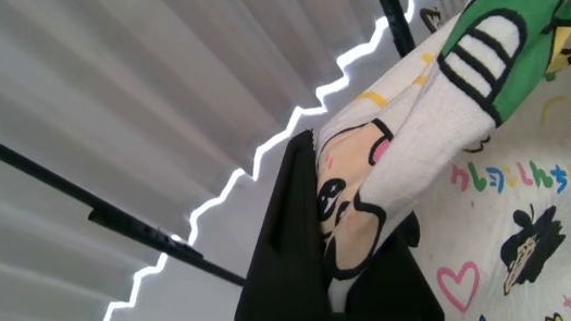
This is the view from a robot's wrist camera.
Query: Which of the spot at pixel <284, 54> and the spot at pixel <141, 40> is at the greater distance from the camera?
Result: spot at pixel <284, 54>
Query: Which of the spot at pixel <396, 20> and the spot at pixel <119, 303> is at the greater distance from the camera?
Result: spot at pixel <119, 303>
Query: Which of the spot at pixel <127, 310> and the spot at pixel <154, 24> is at the greater distance from the camera?
Result: spot at pixel <127, 310>
Query: Depth estimate for the spot at pixel <34, 125>, please. (Unit: cm)
Result: 107.7
Query: Could you work out the distance between the spot at pixel <127, 310> and the spot at pixel <141, 40>, in cm?
Result: 108.2
Query: Roughly how far is the spot at pixel <34, 125> from the spot at pixel <154, 24> in the actual scene, in cm?
Result: 49.1
Query: Can you estimate how far the spot at pixel <396, 20> is from the spot at pixel <284, 54>, in cm?
Result: 74.7
